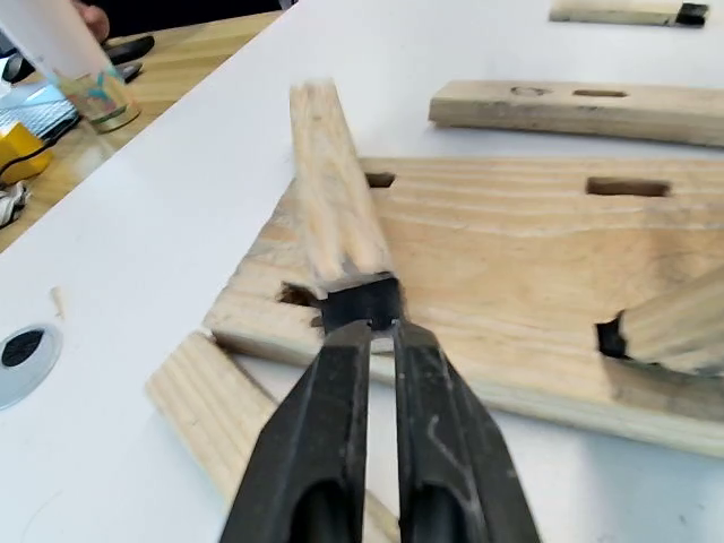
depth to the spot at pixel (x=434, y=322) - 14 cm
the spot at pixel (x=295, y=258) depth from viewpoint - 18 cm
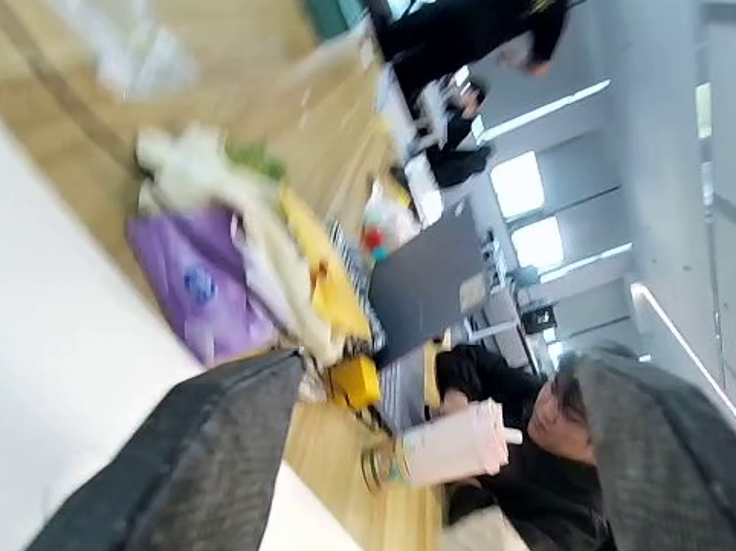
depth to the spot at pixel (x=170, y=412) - 7 cm
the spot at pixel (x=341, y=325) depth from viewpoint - 53 cm
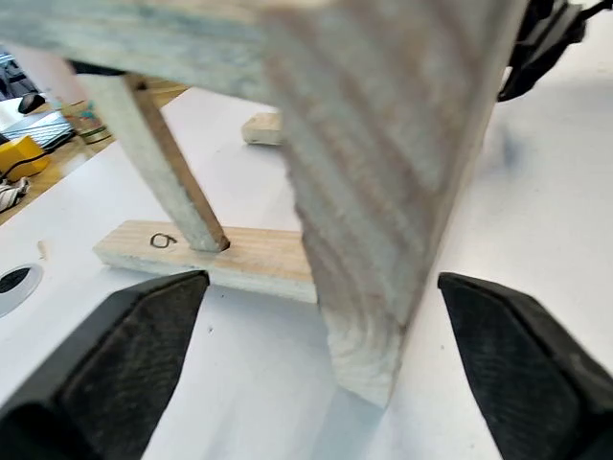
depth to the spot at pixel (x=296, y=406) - 14 cm
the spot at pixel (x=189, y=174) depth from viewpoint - 15 cm
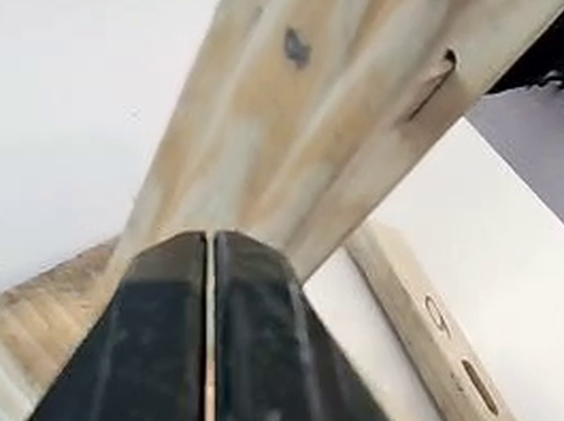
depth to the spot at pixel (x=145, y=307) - 7 cm
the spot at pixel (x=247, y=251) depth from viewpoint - 8 cm
